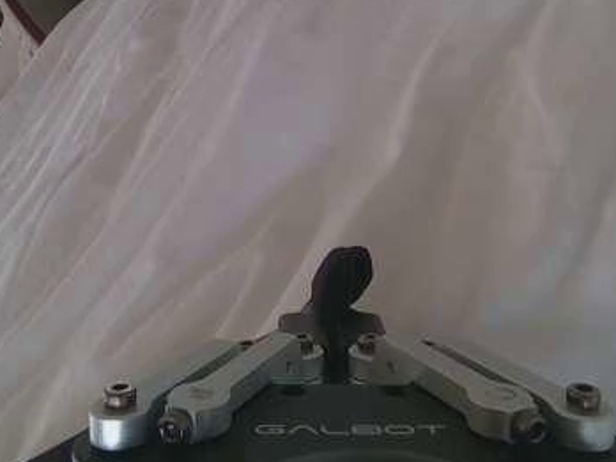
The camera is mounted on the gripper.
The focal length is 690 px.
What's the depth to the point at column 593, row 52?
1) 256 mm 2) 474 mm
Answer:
1
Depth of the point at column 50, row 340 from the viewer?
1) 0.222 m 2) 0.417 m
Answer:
2
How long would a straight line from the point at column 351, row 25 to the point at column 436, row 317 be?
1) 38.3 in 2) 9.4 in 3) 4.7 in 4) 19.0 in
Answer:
2
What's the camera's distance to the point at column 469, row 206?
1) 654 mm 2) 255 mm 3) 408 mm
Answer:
2
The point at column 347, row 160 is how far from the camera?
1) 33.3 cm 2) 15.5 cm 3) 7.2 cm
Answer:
1
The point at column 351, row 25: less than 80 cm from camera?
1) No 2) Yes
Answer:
2
